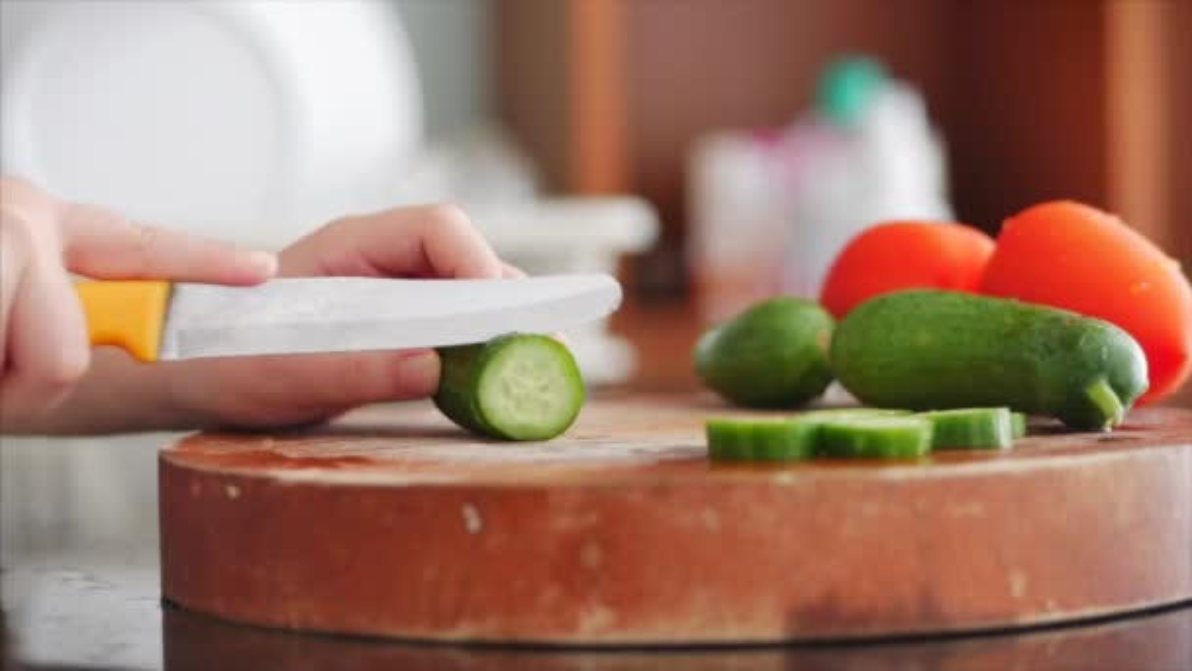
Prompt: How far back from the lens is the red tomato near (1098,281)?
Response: 34.3in.

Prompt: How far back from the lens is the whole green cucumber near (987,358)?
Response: 32.6in.

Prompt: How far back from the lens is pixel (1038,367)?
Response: 32.0in.

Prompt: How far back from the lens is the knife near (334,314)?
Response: 31.0in.

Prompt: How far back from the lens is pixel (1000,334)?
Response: 32.4in.

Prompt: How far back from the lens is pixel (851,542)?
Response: 27.8in.

